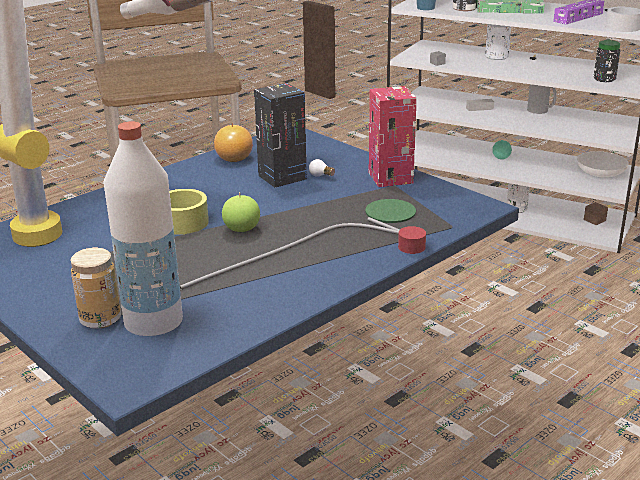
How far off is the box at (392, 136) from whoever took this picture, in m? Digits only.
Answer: 1.69
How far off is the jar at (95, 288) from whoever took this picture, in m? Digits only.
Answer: 1.26
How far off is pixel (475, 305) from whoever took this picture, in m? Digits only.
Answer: 2.45
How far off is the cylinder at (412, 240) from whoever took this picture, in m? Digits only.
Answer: 1.48
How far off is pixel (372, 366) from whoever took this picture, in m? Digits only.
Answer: 2.21
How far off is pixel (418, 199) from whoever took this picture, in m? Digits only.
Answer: 1.68
